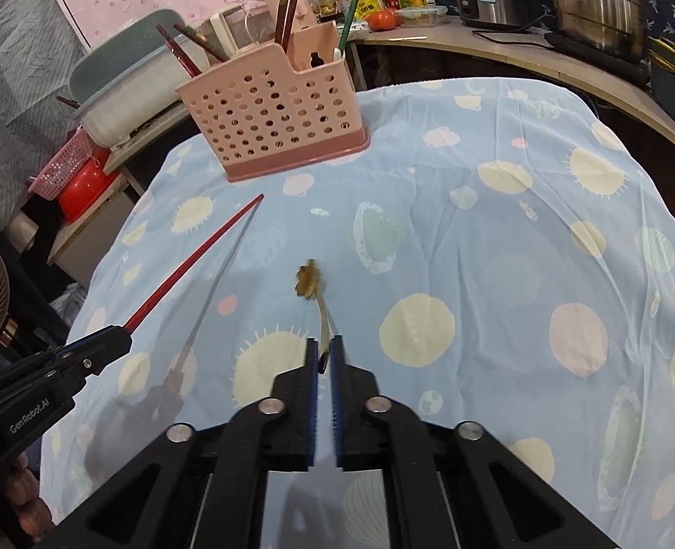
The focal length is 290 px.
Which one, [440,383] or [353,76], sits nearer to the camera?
[440,383]

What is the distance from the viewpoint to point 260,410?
0.240 ft

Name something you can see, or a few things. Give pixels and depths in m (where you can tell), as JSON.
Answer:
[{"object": "gold flower-shaped spoon", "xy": [309, 281], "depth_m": 0.217}, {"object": "chopstick", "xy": [193, 259]}, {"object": "basket", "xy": [275, 121], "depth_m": 0.282}]

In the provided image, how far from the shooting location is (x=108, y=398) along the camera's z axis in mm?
197

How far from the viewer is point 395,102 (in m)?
0.329

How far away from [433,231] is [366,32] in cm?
83.8

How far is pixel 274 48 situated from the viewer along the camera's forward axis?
0.213m

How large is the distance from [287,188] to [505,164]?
0.223 m

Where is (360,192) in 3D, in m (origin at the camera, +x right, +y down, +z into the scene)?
(0.021, -0.075, 0.264)

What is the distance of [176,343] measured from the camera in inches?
8.63

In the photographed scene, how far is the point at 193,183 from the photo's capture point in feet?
1.265

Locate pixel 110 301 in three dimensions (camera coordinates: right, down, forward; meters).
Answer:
(-0.271, 0.032, 0.277)

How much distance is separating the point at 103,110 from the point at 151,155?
0.201 metres

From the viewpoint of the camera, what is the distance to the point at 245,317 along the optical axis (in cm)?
21.6

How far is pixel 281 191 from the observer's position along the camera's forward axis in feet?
0.985

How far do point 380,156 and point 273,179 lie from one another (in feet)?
0.403

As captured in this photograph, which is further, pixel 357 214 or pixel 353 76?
pixel 353 76

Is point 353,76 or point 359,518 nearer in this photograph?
point 359,518
